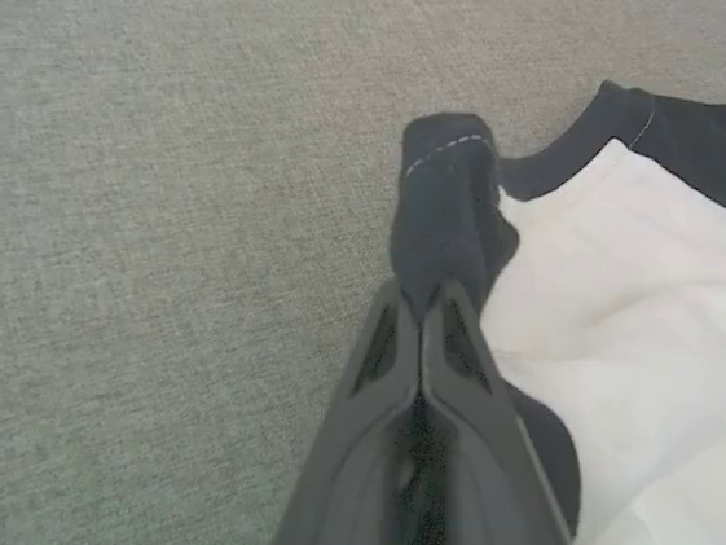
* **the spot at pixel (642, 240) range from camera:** 22.0 centimetres
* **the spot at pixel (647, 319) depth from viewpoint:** 19.4 centimetres
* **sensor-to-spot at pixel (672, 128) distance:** 25.2 centimetres
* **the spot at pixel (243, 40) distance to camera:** 22.9 centimetres
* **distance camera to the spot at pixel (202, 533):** 15.4 centimetres
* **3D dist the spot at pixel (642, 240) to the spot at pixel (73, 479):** 18.5 centimetres
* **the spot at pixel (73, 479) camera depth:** 15.2 centimetres
